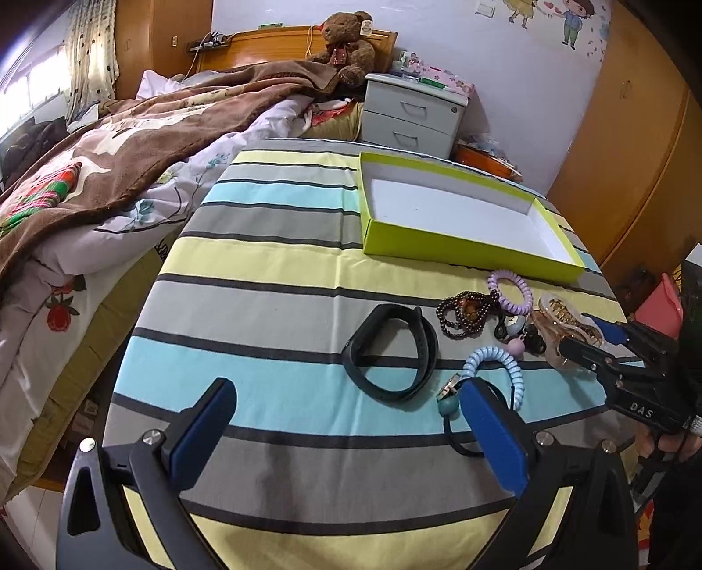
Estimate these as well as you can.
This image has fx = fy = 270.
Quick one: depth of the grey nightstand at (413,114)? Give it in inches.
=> 32.9 inches
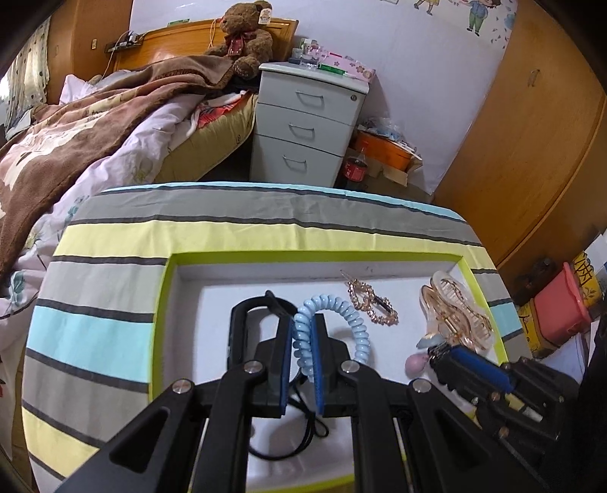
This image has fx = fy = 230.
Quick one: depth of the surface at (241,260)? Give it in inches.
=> 6.3 inches
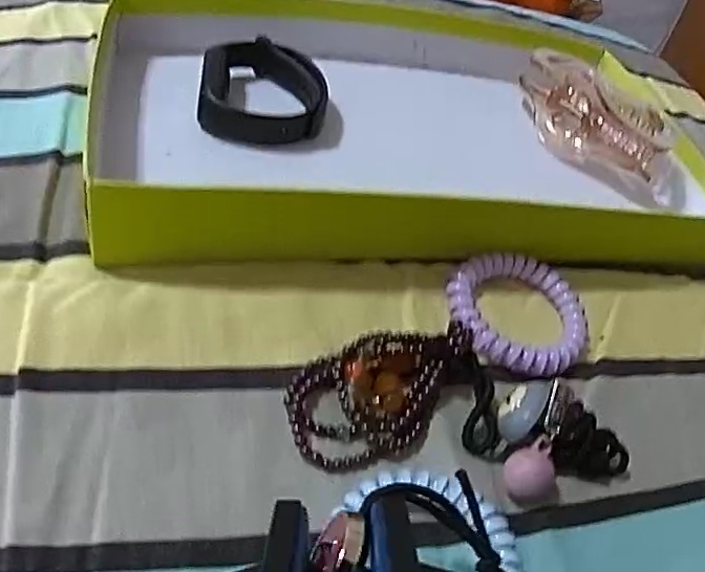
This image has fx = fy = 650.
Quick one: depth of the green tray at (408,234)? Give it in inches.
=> 8.5 inches
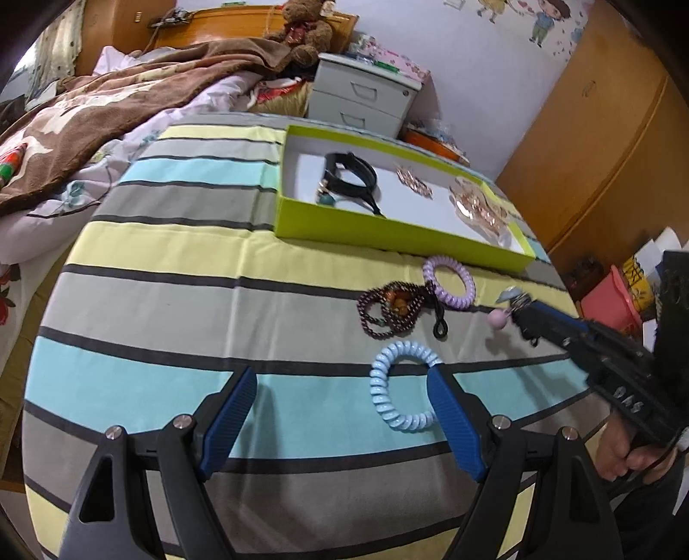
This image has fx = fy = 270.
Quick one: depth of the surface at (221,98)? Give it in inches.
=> 18.3 inches
